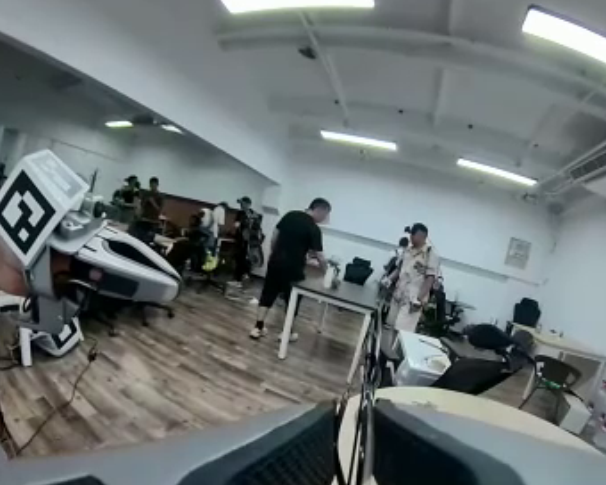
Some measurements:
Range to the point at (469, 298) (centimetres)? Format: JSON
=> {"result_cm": 420.2}
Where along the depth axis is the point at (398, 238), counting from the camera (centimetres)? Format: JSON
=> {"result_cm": 470.3}
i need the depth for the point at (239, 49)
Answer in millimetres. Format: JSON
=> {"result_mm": 3113}
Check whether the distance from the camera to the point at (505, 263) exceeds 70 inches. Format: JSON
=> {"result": true}
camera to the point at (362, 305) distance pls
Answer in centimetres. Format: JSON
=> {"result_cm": 211.4}
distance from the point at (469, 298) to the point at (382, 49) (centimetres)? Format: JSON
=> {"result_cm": 418.8}
